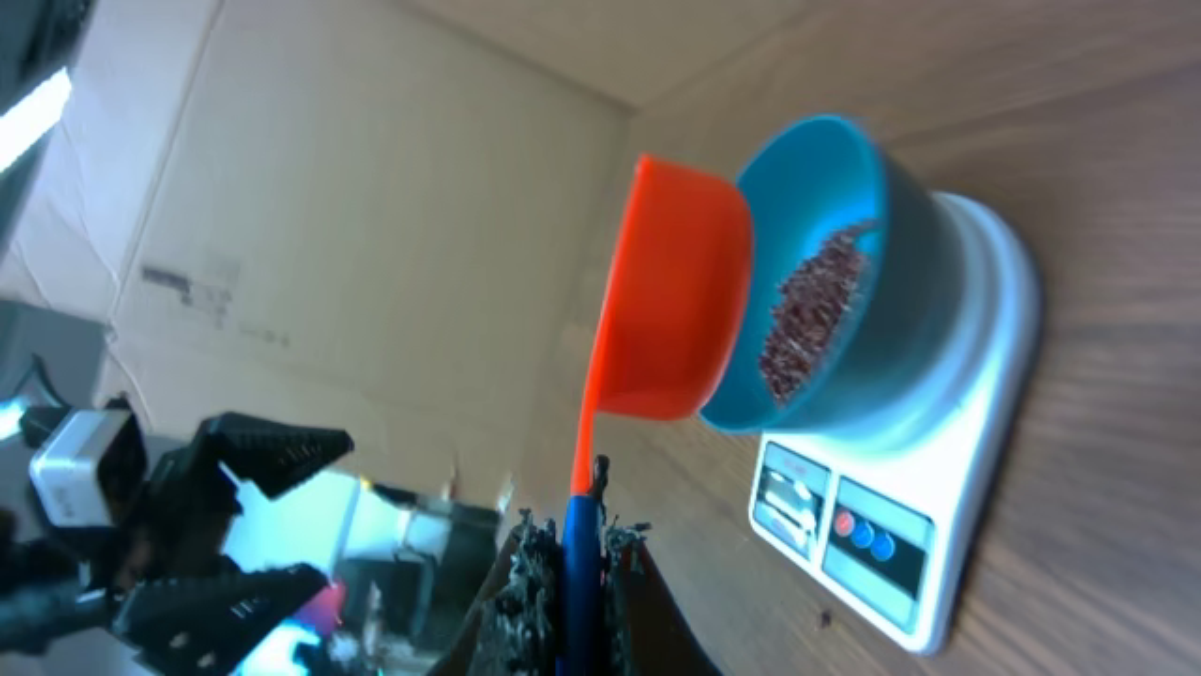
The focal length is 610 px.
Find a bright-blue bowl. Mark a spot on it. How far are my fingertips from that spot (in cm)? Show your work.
Where the fingertips would meet: pixel (594, 559), depth ≈ 9.5 cm
Bright-blue bowl: pixel (822, 181), depth ≈ 35.0 cm
Ahead = object depth - fingertip depth = 35.0 - 9.5 = 25.5 cm
Right of the fingertips ≈ 13.1 cm
Down from the fingertips ≈ -12.4 cm
Total distance = sqrt(ahead^2 + right^2 + down^2) = sqrt(25.5^2 + 13.1^2 + (-12.4)^2) = 31.2 cm
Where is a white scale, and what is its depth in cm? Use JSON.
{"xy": [869, 485], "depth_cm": 31.4}
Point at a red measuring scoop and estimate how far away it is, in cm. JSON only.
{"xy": [678, 290], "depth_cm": 13.1}
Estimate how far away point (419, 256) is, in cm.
103.3
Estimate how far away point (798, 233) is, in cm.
38.0
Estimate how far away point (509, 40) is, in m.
0.90
